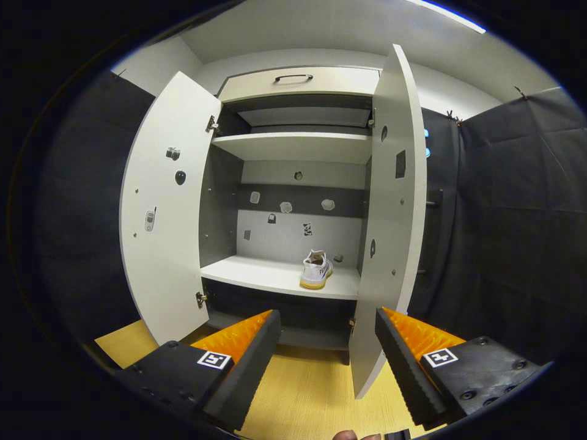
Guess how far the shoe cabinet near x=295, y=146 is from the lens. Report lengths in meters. 0.571m
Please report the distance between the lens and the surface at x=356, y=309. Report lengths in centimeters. 42.1cm
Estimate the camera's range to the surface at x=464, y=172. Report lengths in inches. 30.3in
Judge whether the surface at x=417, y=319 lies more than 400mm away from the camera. Yep
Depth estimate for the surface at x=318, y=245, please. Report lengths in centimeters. 73.8cm
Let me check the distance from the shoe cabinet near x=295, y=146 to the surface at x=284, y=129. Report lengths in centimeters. 23.0cm
